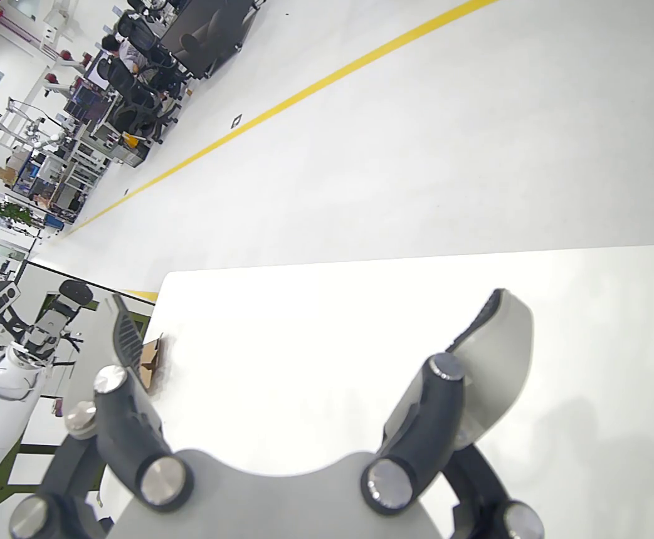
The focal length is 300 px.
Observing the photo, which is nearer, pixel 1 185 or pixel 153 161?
pixel 153 161

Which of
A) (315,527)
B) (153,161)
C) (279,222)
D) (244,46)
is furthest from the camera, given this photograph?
(153,161)

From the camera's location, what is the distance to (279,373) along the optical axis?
45.5cm

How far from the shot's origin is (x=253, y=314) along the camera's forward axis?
1.755ft

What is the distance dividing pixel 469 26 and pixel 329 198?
38.54 inches

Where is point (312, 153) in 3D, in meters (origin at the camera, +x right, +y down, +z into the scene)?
(-0.088, -0.655, 1.658)

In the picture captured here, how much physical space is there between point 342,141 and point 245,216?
2.346 ft

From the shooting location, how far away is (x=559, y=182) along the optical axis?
2.957 feet

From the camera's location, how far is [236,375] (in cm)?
50.7

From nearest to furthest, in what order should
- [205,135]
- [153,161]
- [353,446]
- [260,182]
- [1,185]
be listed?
[353,446], [260,182], [205,135], [153,161], [1,185]

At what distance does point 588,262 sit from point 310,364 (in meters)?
0.33

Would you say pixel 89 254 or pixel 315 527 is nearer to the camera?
pixel 315 527

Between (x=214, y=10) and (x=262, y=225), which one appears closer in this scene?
(x=262, y=225)

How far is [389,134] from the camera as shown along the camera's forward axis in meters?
1.38

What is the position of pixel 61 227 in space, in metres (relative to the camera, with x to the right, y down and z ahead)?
(-4.672, -0.766, 4.610)

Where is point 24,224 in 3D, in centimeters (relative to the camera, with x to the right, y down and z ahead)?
(-542.2, -82.3, 454.4)

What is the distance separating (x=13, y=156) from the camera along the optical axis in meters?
3.92

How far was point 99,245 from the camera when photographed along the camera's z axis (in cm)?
333.4

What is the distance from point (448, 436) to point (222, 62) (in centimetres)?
403.6

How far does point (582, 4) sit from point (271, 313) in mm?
1537

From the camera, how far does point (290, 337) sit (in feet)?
1.53

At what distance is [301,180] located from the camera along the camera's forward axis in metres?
1.62

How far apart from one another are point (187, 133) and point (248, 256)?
7.354ft
